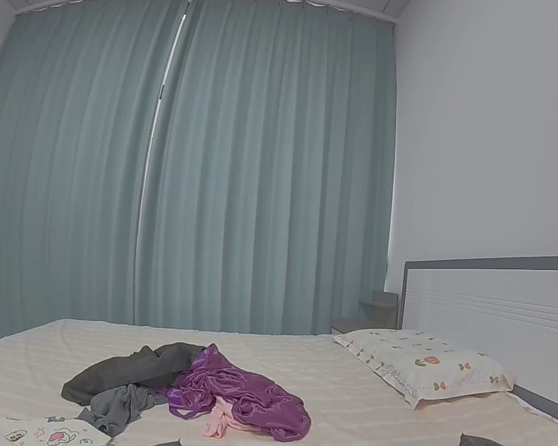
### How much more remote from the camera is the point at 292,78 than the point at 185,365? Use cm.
The point at 292,78 sits 139 centimeters further back.

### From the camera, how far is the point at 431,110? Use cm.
Approximately 162 centimeters.

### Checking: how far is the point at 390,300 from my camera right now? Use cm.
Maybe 173 centimeters.

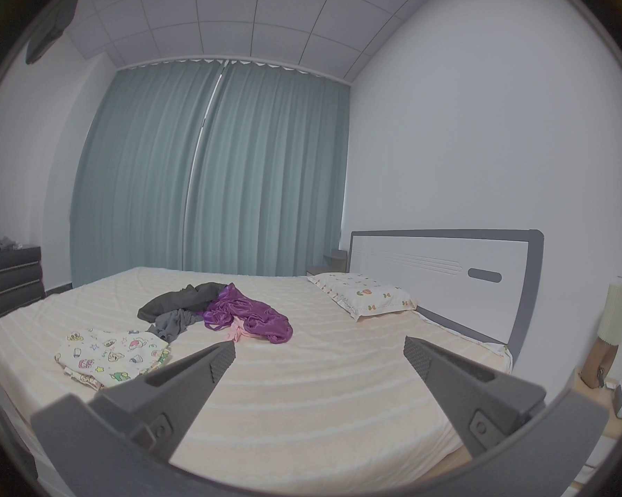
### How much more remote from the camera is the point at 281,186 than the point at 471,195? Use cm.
The point at 281,186 sits 114 centimeters further back.

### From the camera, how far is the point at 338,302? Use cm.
Approximately 94 centimeters.

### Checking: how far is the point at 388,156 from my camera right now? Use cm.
Maybe 129 centimeters.

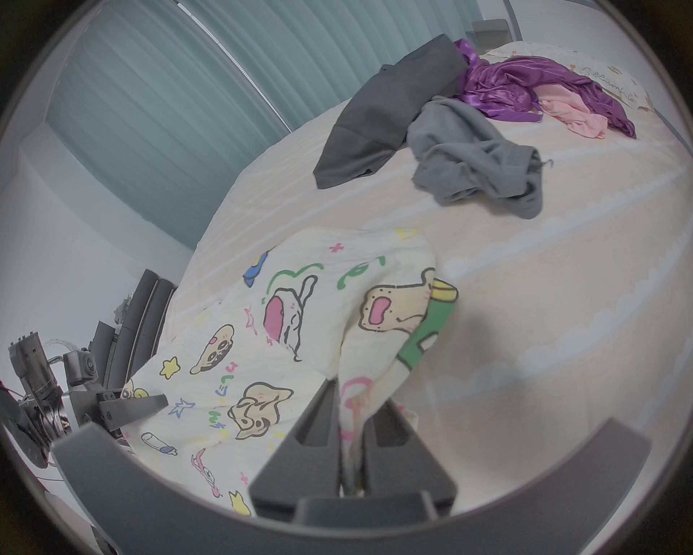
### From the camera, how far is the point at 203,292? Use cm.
Approximately 34 centimeters.

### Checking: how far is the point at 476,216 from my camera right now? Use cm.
Maybe 13 centimeters.

